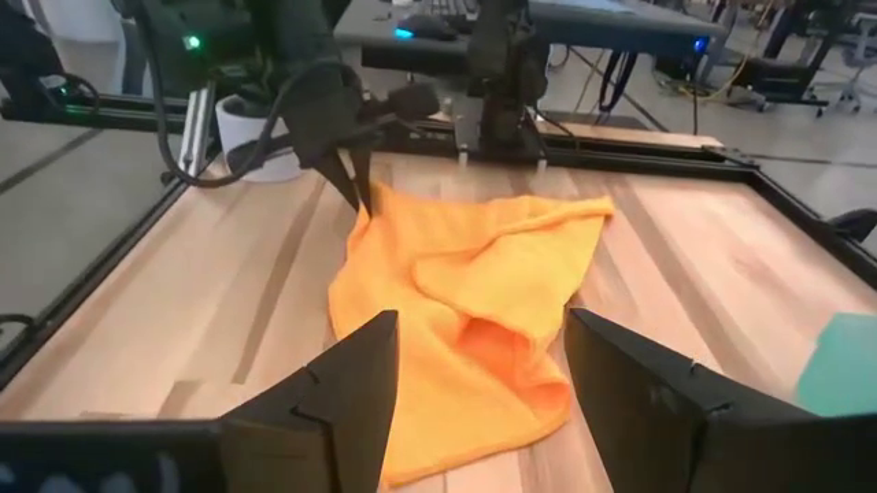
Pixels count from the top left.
- the orange towel at (465, 315) depth along approach from fingertips (inches): 8
